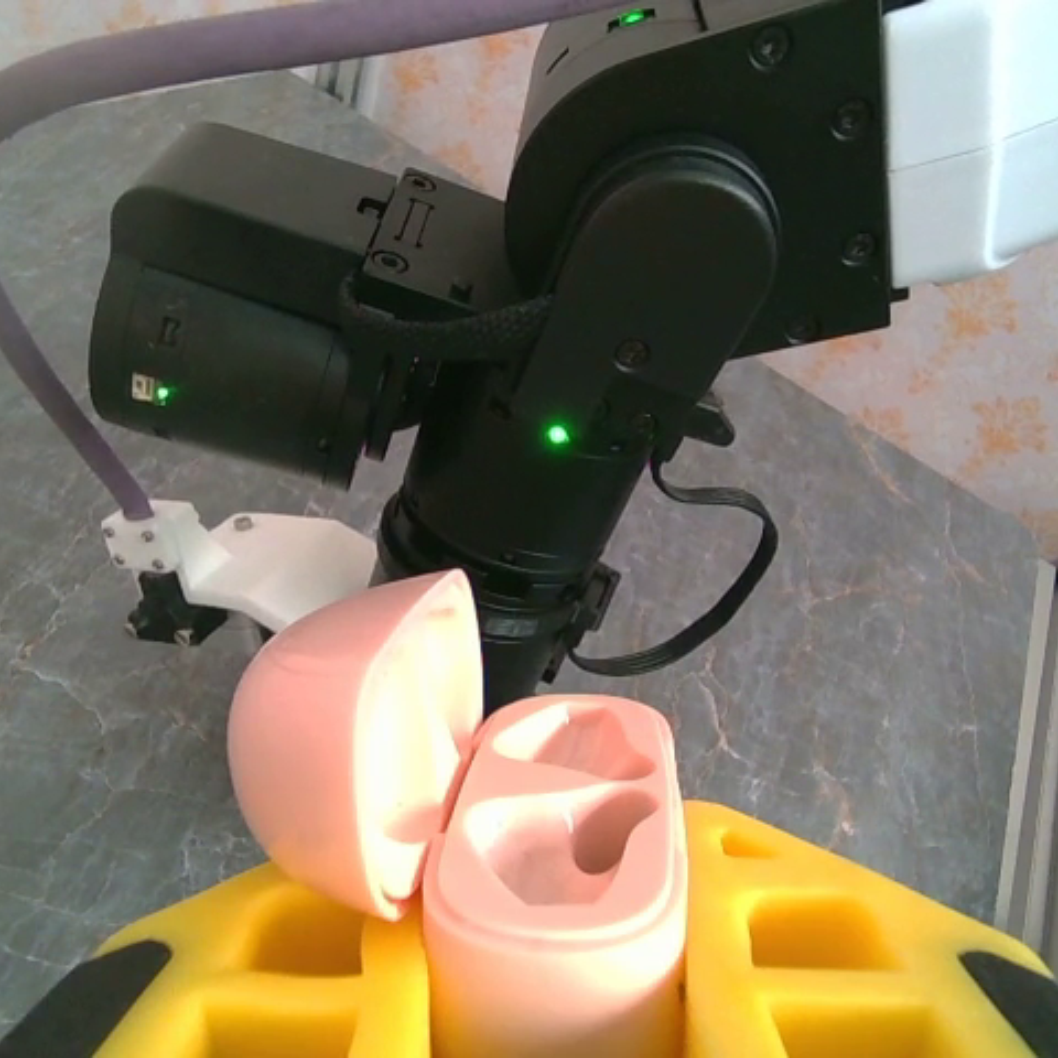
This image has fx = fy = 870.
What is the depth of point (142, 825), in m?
0.291
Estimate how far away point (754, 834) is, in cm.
7.9
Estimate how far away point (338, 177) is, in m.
0.187
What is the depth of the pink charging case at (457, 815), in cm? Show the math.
Real size ≈ 3.6 cm
Endpoints: (245, 815), (682, 815)
Size in pixels = 682 - 245 = 437 px
Depth = focal length * real size / size in pixels = 870 * 3.6 / 437 = 7.2 cm
